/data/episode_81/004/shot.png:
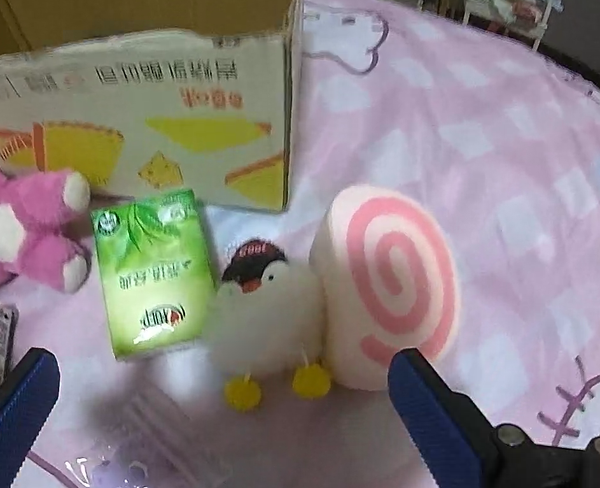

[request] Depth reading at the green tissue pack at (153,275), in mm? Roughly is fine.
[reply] about 166 millimetres
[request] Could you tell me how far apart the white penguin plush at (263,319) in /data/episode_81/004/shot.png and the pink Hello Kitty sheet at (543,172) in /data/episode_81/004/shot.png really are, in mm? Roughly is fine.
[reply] about 228 millimetres
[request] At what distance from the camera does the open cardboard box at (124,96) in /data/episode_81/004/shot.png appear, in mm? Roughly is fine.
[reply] about 140 millimetres
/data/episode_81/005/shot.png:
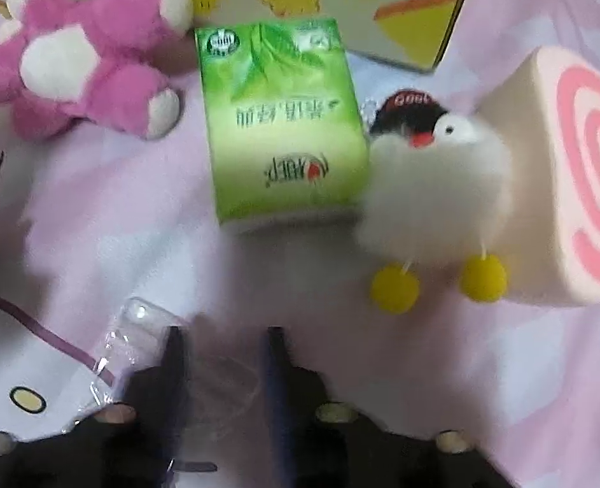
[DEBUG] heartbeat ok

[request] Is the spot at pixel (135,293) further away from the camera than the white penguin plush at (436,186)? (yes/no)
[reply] yes
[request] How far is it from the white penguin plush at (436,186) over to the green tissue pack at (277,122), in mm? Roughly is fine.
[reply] about 53 millimetres
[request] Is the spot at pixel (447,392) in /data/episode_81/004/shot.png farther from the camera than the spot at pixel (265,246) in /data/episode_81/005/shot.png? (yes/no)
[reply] no
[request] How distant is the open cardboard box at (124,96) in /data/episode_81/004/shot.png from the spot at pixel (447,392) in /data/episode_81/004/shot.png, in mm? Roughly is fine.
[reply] about 153 millimetres
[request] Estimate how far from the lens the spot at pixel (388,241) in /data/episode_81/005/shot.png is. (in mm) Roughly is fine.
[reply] about 119 millimetres
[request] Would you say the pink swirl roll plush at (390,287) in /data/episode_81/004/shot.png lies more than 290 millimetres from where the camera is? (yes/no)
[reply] no
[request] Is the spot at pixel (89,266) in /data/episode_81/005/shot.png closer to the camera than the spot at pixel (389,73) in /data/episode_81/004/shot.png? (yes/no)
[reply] yes
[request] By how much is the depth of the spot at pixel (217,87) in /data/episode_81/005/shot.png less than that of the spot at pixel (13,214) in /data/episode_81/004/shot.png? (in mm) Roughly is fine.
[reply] 43 millimetres
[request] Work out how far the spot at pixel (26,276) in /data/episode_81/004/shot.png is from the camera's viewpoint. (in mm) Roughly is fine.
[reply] about 173 millimetres
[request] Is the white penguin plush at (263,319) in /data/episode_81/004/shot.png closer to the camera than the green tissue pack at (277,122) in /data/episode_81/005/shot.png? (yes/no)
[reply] no
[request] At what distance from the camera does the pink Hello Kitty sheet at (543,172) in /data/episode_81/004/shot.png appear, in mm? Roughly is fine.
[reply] about 243 millimetres
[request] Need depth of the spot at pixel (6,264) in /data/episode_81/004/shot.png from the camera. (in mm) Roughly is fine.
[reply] about 170 millimetres
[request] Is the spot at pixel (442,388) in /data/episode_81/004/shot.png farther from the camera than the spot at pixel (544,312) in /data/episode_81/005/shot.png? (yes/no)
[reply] no
